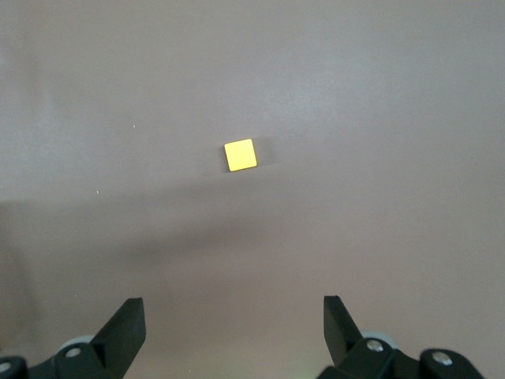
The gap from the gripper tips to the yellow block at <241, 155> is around sixteen inches.
